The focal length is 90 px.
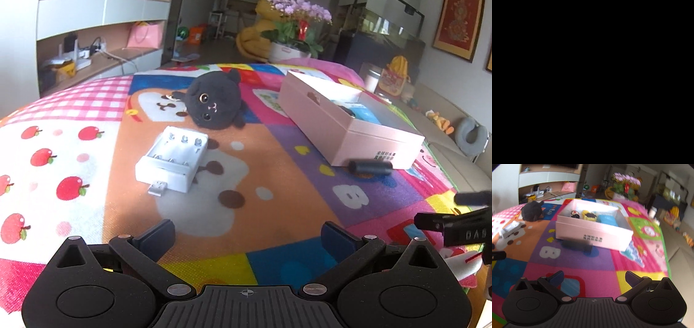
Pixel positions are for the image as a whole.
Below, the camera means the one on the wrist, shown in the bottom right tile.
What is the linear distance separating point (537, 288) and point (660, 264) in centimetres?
37.1

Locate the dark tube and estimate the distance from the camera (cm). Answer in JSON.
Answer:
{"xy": [577, 244], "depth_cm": 24.2}

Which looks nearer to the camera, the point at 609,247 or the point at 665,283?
the point at 665,283

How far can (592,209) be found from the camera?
1.194ft

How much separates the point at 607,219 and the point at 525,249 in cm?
26.3

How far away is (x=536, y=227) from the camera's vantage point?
0.26 metres

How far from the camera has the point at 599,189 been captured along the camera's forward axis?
429.6 centimetres

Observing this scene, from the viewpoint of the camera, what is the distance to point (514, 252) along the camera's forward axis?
16.9cm

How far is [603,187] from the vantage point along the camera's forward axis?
4681 millimetres

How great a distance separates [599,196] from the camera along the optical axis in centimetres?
320.3

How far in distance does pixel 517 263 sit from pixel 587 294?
16.5 cm

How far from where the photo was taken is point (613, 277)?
19.2 cm

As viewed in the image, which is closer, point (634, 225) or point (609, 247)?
point (609, 247)

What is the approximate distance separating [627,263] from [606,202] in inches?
20.86

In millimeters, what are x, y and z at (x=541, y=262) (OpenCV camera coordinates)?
(-113, 29, 176)

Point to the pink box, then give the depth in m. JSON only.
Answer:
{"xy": [593, 234], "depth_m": 0.229}

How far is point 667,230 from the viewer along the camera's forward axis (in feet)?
3.90

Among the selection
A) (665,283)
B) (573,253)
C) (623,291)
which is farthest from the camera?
(573,253)

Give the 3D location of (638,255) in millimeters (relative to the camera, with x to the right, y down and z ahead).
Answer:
(144, 23, 285)
